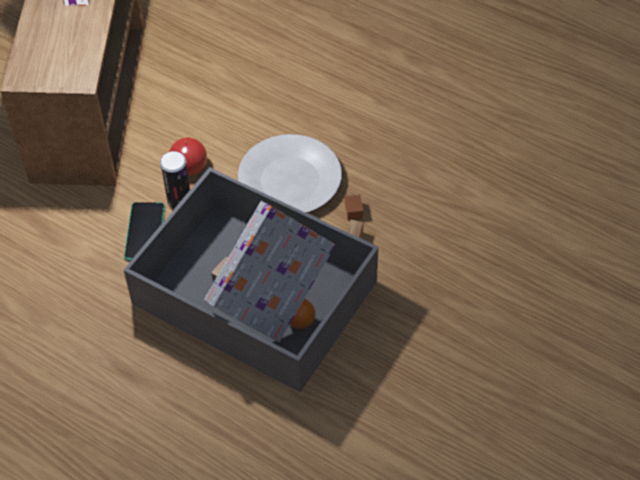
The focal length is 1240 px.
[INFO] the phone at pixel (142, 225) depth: 261 cm.
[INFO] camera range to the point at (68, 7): 260 cm.
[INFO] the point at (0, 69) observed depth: 290 cm.
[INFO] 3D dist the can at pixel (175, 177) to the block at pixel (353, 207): 38 cm.
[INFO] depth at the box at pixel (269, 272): 235 cm.
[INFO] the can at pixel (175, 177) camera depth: 255 cm.
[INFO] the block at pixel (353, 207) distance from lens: 261 cm.
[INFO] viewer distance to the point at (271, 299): 236 cm.
